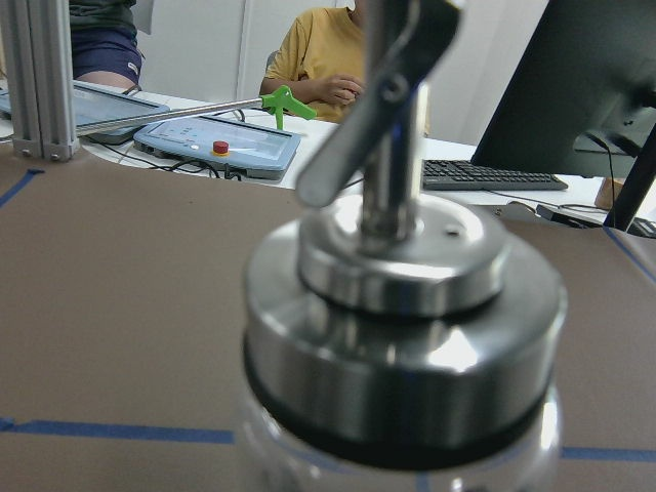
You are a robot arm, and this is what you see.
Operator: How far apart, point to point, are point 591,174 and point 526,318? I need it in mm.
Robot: 824 millimeters
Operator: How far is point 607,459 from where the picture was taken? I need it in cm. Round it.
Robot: Looks like 36 centimeters.
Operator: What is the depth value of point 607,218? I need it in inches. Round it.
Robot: Close to 33 inches.
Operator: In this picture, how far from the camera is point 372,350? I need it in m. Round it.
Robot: 0.15 meters or so.
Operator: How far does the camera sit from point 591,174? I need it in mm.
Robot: Point 591,174 sits about 871 millimeters away.
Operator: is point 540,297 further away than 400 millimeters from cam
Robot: nope
